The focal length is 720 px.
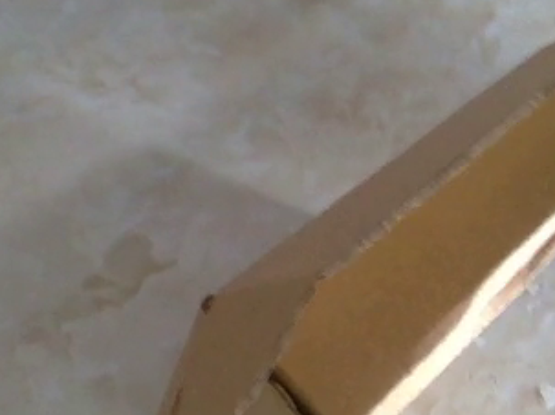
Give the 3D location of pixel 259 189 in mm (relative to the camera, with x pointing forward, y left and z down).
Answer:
(376, 10, -9)

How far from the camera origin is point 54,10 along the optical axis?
40.4 centimetres

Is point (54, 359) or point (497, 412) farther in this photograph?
point (497, 412)

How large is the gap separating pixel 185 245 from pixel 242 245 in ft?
0.093

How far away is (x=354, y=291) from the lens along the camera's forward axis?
182 millimetres

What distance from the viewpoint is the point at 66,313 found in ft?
1.048

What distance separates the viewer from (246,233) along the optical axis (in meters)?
0.361

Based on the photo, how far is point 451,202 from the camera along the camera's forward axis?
0.662 feet

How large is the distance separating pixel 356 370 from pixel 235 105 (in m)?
0.251

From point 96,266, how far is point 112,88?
10.5 centimetres

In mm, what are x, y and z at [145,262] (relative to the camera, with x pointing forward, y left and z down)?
(341, 63, 26)

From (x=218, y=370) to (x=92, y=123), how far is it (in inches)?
8.77

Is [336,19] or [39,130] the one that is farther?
[336,19]

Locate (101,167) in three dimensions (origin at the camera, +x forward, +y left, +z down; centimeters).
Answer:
(36.1, 8.9, -2.0)

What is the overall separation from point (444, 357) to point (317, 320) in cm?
3.4

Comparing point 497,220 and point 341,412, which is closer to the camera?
point 341,412

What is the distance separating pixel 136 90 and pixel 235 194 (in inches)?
3.18

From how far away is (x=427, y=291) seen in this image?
0.186 meters

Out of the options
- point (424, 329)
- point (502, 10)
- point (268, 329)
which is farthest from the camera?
point (502, 10)

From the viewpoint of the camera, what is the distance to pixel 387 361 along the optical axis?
174 mm

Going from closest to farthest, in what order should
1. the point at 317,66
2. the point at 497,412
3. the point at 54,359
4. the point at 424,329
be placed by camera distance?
the point at 424,329, the point at 54,359, the point at 497,412, the point at 317,66

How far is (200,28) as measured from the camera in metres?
0.422

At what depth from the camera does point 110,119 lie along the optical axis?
0.377 m
